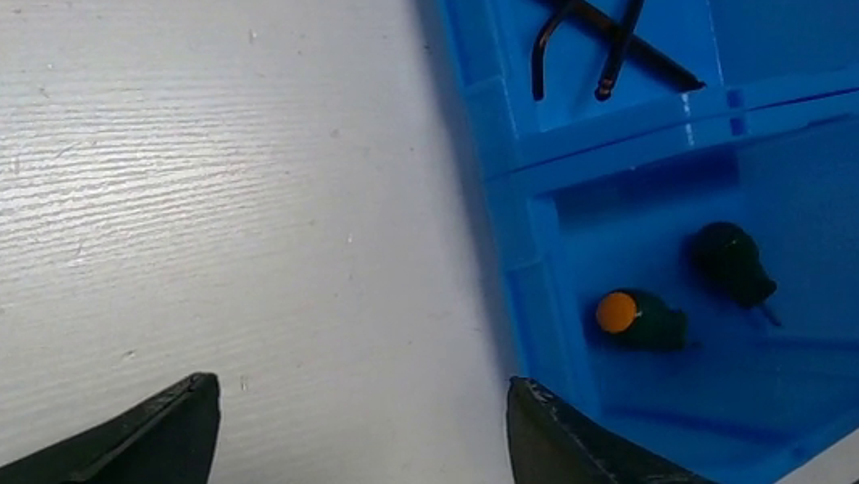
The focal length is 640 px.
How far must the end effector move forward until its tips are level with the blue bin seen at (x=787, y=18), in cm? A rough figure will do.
about 29 cm
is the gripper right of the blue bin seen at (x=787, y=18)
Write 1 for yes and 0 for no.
0
